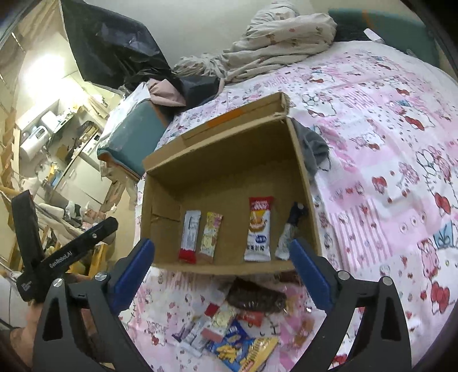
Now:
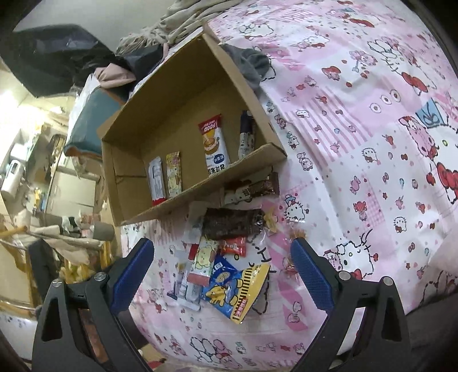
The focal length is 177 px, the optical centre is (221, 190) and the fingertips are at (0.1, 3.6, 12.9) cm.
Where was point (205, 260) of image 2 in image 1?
[223, 322]
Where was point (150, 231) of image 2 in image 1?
[169, 273]
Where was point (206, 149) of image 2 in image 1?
[251, 226]
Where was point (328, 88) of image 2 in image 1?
[372, 200]
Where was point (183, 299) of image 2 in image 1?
[188, 344]
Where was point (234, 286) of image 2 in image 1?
[245, 350]
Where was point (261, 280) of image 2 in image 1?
[269, 350]
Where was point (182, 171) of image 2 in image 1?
[220, 235]
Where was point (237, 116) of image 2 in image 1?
[288, 205]
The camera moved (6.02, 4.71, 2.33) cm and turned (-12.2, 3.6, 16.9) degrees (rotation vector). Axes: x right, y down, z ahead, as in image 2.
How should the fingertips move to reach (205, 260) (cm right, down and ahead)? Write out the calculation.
Same point in image 1: (223, 322)
Lens distortion: too large to triangulate
Estimated depth ≈ 22.0 cm
Right of the camera ≈ -2.2 cm
Down from the camera ≈ 9.3 cm
Offset = (right, down, depth) − fingertips = (-2.2, 9.3, 22.0) − (0.1, 3.6, 12.9) = (-2.3, 5.7, 9.1) cm
Between the fingers? no
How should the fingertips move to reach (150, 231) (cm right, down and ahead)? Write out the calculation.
Same point in image 1: (169, 273)
Lens distortion: too large to triangulate
Estimated depth ≈ 34.6 cm
Right of the camera ≈ -15.1 cm
Down from the camera ≈ 8.8 cm
Offset = (right, down, depth) − fingertips = (-15.1, 8.8, 34.6) − (0.1, 3.6, 12.9) = (-15.2, 5.2, 21.7) cm
Between the fingers? no
